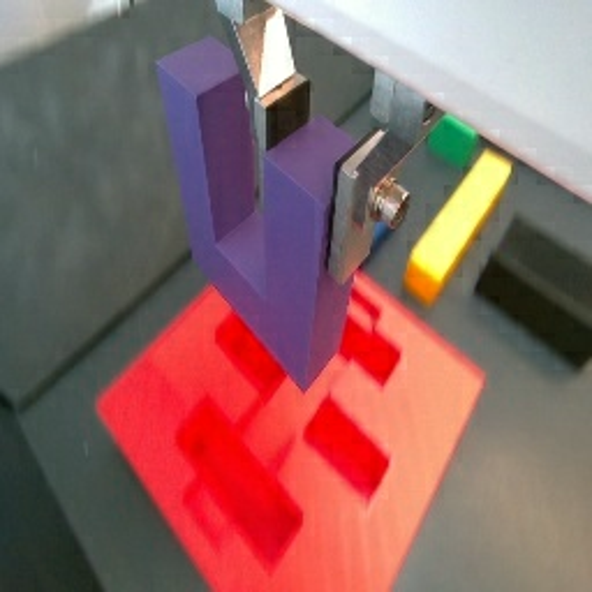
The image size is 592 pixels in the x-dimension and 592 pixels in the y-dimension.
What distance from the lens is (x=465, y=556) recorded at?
29.0 cm

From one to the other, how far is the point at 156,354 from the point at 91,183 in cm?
16.6

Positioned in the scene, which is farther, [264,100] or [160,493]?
[160,493]

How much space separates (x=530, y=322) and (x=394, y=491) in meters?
0.236

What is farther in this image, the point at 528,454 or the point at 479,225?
the point at 479,225

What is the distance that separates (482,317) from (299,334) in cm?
30.9

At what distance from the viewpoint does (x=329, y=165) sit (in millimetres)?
132

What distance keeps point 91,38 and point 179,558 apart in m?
0.384

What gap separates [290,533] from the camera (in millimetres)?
271

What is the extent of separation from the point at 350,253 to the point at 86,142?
0.347 m

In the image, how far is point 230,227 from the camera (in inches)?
8.15

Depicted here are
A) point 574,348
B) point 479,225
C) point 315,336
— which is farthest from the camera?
point 479,225

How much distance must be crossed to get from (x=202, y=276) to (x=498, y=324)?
33.6cm

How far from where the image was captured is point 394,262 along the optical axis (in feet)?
1.437

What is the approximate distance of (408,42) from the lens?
69 mm

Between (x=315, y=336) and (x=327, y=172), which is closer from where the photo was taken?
(x=327, y=172)

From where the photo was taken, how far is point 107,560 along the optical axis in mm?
284

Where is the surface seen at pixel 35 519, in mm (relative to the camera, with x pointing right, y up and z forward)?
(-188, -123, 266)

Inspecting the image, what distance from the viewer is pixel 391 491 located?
262 millimetres

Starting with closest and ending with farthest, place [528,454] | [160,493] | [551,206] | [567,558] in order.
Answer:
1. [160,493]
2. [567,558]
3. [528,454]
4. [551,206]

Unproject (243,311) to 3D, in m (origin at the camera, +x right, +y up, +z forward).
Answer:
(-0.026, -0.005, 0.213)

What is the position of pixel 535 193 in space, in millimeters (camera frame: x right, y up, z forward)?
(346, 111, 504)

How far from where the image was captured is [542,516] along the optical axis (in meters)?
0.305
